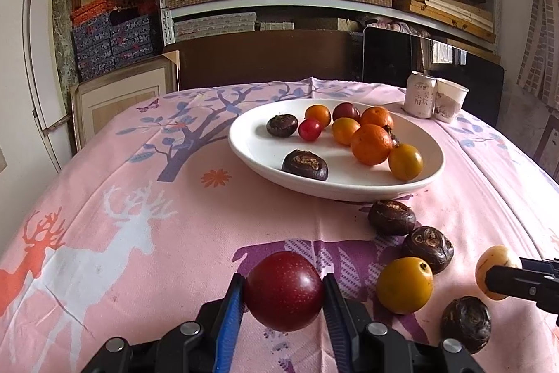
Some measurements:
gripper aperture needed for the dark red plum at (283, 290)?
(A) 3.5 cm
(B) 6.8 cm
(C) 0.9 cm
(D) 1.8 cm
(A) 3.5 cm
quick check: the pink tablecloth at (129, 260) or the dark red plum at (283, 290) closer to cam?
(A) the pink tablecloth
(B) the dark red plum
(B) the dark red plum
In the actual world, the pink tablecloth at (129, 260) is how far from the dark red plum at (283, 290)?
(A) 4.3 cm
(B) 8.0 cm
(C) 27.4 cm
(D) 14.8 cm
(D) 14.8 cm
